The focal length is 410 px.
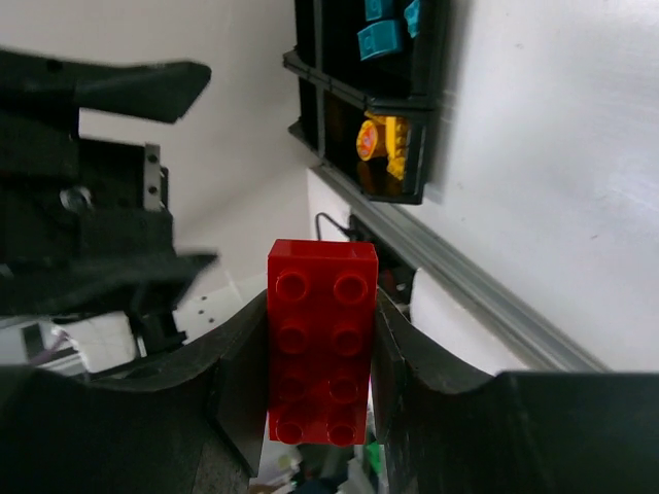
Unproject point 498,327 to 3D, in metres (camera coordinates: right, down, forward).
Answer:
(0.194, 0.101, 0.486)

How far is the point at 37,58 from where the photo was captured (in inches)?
7.71

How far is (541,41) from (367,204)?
41.4 centimetres

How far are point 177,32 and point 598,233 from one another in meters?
0.66

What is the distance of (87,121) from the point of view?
2.121 feet

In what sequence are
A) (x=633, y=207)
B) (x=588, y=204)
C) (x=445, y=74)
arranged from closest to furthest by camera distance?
(x=633, y=207) < (x=588, y=204) < (x=445, y=74)

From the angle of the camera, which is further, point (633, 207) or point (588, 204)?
point (588, 204)

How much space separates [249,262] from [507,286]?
63.5 cm

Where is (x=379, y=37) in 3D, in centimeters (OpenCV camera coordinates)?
(4.7, -23.9, 46.4)

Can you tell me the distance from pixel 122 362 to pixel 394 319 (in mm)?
493

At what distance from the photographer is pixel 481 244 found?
0.47 m

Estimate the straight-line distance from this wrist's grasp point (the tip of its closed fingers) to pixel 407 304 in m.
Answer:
0.52

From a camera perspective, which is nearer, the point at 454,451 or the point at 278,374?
the point at 454,451

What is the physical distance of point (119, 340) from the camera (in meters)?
0.47

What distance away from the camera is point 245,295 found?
0.59 metres

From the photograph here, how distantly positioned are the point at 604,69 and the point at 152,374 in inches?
14.00

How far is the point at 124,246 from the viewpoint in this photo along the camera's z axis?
227 mm

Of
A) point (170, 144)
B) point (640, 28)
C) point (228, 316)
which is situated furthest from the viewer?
point (170, 144)

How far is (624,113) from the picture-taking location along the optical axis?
29.2 cm

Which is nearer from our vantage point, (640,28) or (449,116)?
(640,28)

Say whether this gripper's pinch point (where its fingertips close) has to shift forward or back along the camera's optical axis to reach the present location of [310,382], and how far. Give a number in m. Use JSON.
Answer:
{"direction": "back", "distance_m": 0.026}

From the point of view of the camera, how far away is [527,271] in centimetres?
41.6

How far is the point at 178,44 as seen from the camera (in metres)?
0.66

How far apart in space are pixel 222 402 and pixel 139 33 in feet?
2.35

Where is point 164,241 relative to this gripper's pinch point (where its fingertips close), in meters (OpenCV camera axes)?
(-0.098, -0.021, 0.090)

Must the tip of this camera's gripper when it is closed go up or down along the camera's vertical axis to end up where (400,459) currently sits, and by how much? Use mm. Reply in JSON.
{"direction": "down", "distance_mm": 18}

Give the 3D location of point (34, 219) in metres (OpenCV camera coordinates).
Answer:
(-0.164, -0.013, 0.216)
